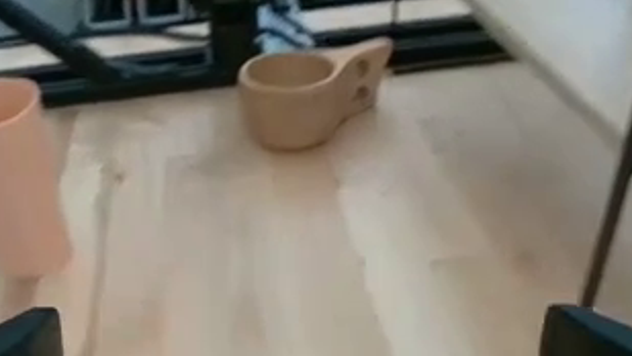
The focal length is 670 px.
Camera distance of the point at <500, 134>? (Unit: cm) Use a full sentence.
The distance between the lens and the point at <500, 134> is 62.0 cm.
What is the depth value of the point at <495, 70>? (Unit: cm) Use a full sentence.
Relative to the camera, the point at <495, 70> sits at a depth of 72.4 cm.
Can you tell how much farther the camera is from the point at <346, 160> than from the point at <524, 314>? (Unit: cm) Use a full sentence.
The point at <346, 160> is more remote from the camera than the point at <524, 314> by 15.2 cm.
